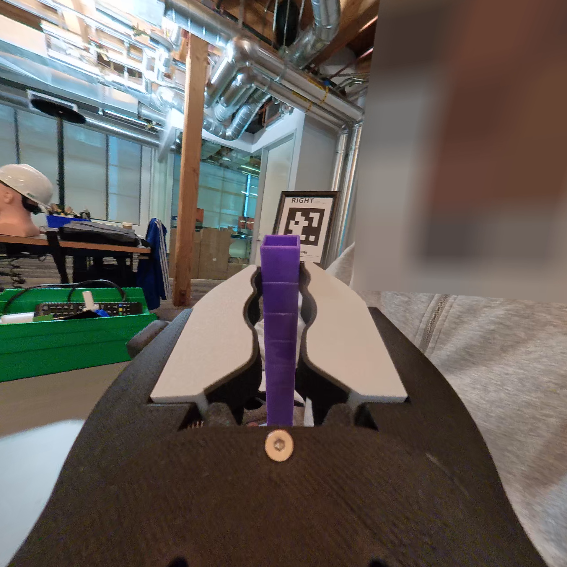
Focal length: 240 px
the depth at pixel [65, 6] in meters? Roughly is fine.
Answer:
2.50 meters
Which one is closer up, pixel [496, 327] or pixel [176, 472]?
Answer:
pixel [176, 472]
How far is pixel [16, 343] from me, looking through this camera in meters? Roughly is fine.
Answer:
0.37 meters
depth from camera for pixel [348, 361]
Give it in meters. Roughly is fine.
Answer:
0.07 meters
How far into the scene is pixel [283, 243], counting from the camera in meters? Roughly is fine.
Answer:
0.13 meters
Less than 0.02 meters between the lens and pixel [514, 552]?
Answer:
nope
